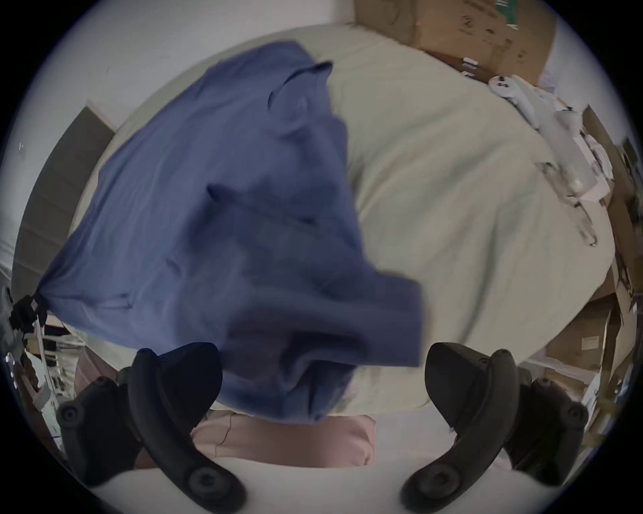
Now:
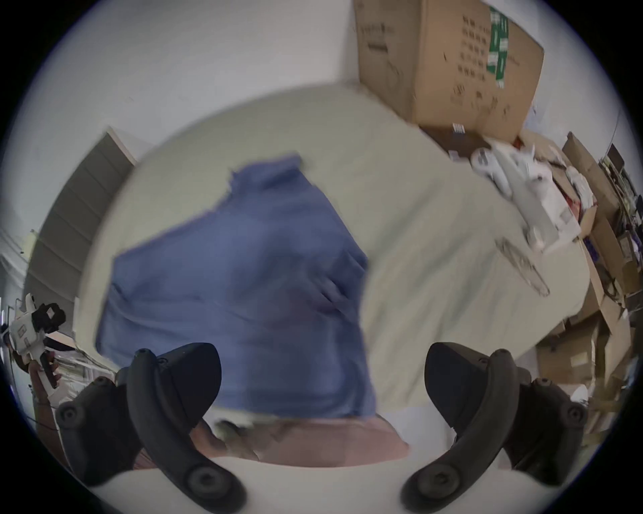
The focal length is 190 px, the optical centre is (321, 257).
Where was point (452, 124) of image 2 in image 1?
[463, 57]
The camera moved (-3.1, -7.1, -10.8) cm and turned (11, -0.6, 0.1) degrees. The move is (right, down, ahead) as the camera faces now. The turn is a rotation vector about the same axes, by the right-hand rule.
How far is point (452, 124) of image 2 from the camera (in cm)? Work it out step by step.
In image 1: (463, 57)
Lens distortion: too large to triangulate
Estimated depth ≈ 40.3 cm
